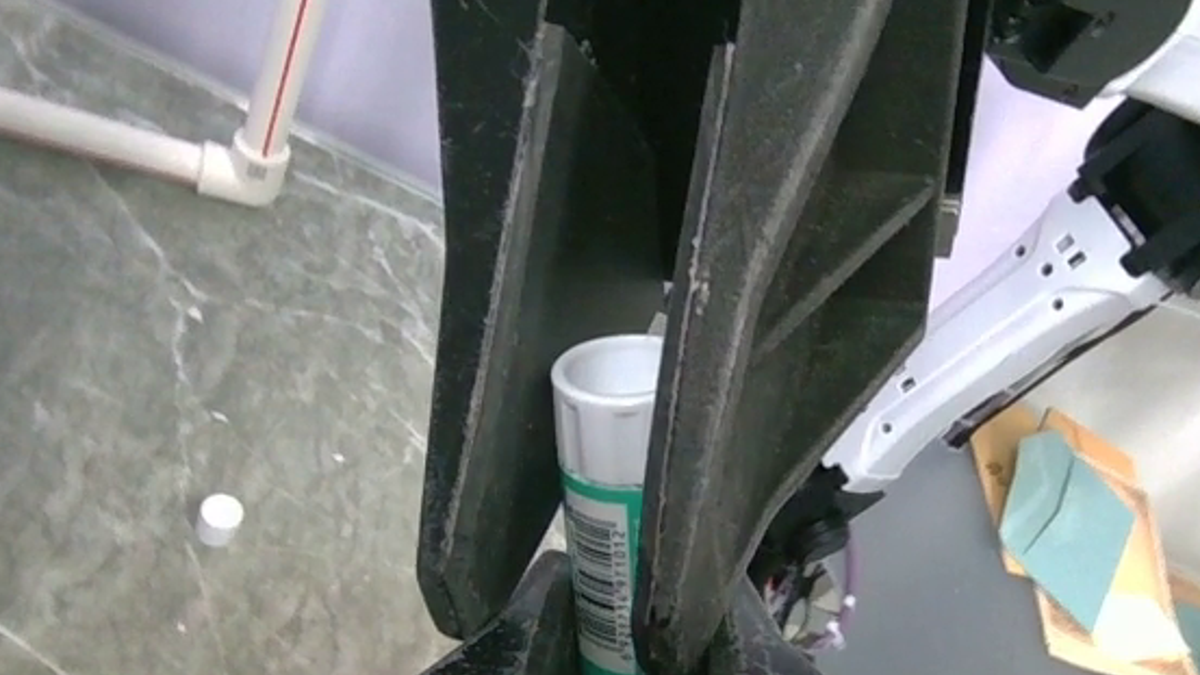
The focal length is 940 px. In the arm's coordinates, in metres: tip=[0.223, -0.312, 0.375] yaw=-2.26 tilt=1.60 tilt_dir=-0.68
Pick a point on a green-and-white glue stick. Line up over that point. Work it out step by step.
Green-and-white glue stick: at (610, 569)
Going straight down, the gripper lands at: (653, 575)
Error right in the image ≈ -0.017 m
Error up in the image ≈ -0.018 m
Image right, in the arm's axes = (cos(yaw), sin(yaw)) = (cos(-2.26), sin(-2.26)) = (-0.636, -0.772)
Image up, in the arm's axes = (-sin(yaw), cos(yaw)) = (0.772, -0.636)
Move = error right × image right + error up × image up = -0.017 × (-0.636, -0.772) + (-0.018) × (0.772, -0.636) = (-0.003, 0.025) m
Target = tip + move = (0.223, -0.312) + (-0.003, 0.025) = (0.220, -0.287) m
Distance to move = √((-0.003)² + 0.025²) = 0.025 m
Already lined up (within 0.02 m)? 0.025 ≥ 0.02, so no
